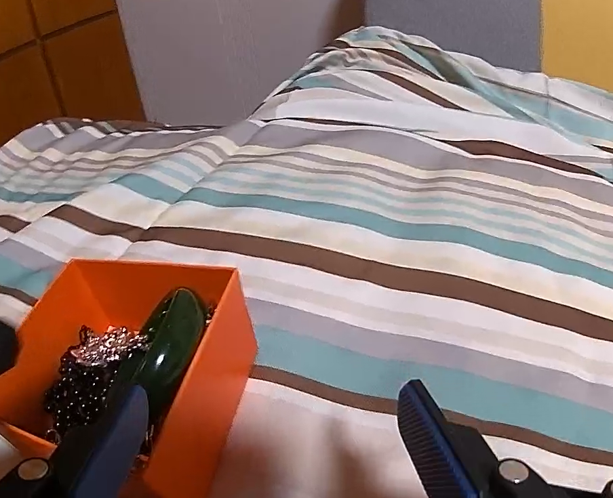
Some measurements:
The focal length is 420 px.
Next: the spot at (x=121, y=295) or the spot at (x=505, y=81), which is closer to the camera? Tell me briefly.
I'd say the spot at (x=121, y=295).
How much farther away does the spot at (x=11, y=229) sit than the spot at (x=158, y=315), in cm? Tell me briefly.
16.4 cm farther.
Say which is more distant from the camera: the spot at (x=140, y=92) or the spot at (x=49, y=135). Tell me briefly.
Probably the spot at (x=140, y=92).
